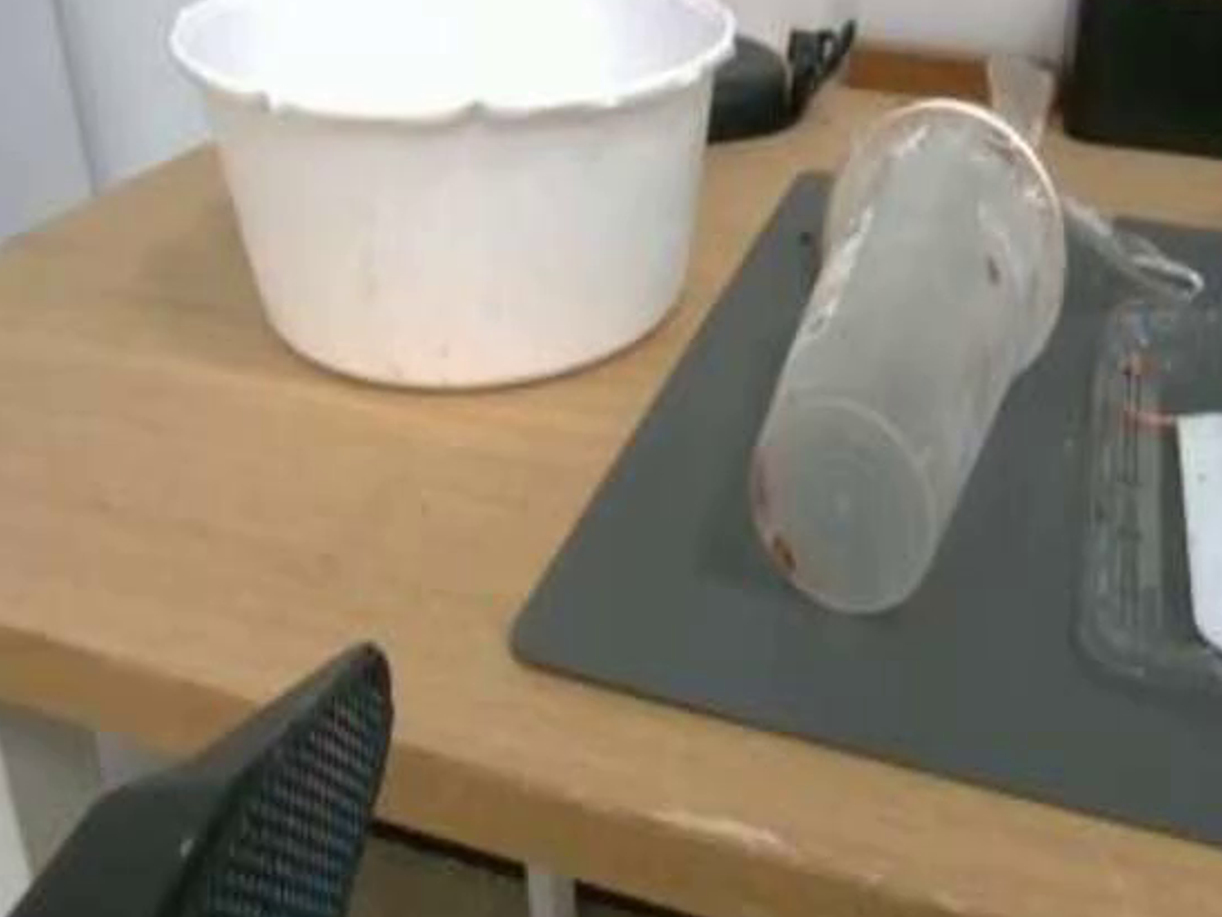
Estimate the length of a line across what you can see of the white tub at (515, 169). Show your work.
Actual span ~ 18.0 cm
Opposite edges: (224, 169), (699, 169)
Apparent span = 699 - 224 = 475 px
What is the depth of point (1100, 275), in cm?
52.1
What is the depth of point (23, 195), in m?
0.982
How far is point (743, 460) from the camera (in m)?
0.391
